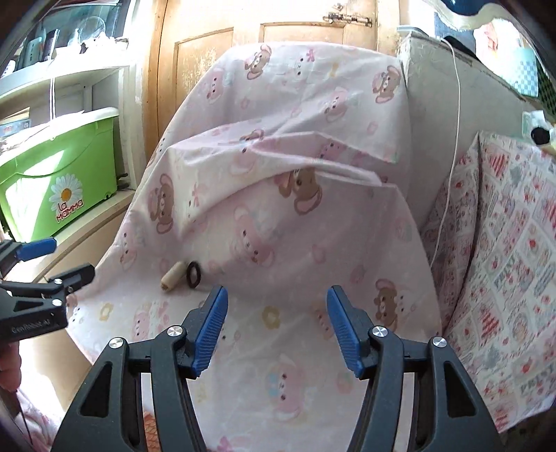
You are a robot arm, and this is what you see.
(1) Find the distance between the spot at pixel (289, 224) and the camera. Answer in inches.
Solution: Roughly 9 in.
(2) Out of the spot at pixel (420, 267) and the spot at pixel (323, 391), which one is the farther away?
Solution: The spot at pixel (420, 267).
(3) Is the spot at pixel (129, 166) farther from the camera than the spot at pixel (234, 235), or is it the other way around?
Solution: The spot at pixel (129, 166).
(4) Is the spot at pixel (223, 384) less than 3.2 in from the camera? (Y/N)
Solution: N.
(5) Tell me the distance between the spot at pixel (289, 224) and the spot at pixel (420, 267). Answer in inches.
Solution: Roughly 7 in.
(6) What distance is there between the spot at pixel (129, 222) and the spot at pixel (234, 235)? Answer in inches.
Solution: Roughly 8 in.
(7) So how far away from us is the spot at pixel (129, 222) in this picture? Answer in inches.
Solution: Roughly 12 in.
